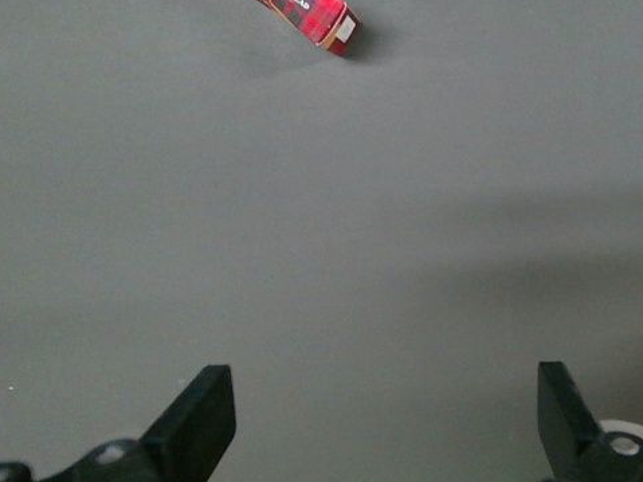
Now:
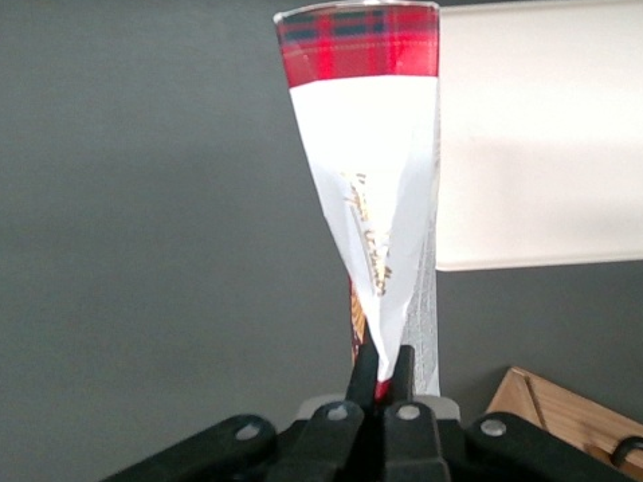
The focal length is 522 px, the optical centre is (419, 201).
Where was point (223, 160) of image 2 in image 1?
[500, 81]
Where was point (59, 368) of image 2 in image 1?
[327, 316]
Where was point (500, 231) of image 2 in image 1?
out of view
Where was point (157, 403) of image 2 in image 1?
[428, 343]
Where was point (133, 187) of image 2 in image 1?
[404, 118]
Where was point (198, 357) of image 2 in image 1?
[470, 292]
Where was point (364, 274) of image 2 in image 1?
moved
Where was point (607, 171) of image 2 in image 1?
out of view
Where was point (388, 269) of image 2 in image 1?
out of view
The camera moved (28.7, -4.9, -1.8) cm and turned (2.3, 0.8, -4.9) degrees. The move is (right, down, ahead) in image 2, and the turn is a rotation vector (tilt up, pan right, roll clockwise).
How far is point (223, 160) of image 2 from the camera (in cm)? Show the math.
Match in image 1: (500, 81)
Lens distortion: small
Corrected for the turn = (500, 81) rotated by (-2.3, -0.8, 4.9) degrees = (501, 110)
Disparity in x = 501 - 223 = 278 px
Pixels from centre = 501 - 419 = 82 px
Depth = (focal length * move right - pixels from centre * move ahead) / disparity = (522 * 28.7 - 82 * (-1.8)) / 278 = (14981.4 - (-147.6)) / 278 = 15129 / 278 = 54.4 cm
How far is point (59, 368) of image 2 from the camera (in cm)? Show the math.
Match in image 1: (327, 316)
Lens distortion: small
Corrected for the turn = (327, 316) rotated by (-2.3, -0.8, 4.9) degrees = (308, 330)
Disparity in x = 308 - 59 = 249 px
Pixels from centre = 308 - 419 = -111 px
Depth = (focal length * move right - pixels from centre * move ahead) / disparity = (522 * 28.7 - (-111) * (-1.8)) / 249 = (14981.4 - 199.8) / 249 = 14781.6 / 249 = 59.4 cm
